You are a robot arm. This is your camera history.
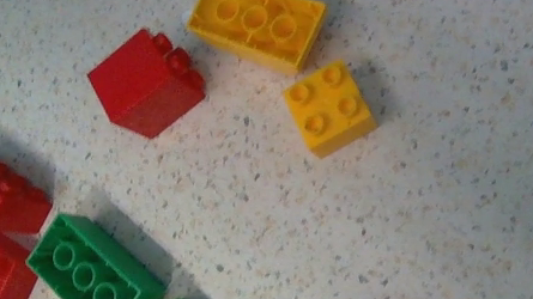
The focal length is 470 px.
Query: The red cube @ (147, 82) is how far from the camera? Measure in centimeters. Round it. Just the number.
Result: 22
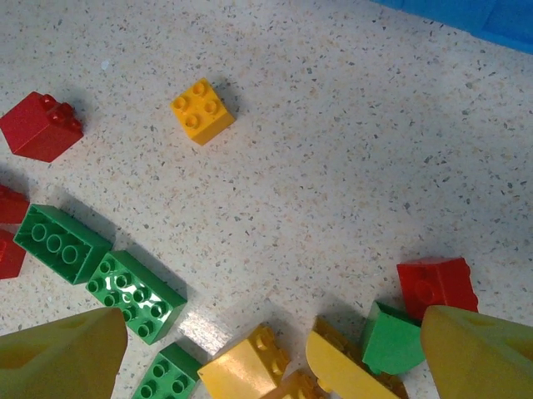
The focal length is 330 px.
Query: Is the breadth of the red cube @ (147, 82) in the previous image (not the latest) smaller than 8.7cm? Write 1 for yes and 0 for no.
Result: 1
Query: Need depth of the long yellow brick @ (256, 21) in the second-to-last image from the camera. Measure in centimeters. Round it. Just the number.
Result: 22
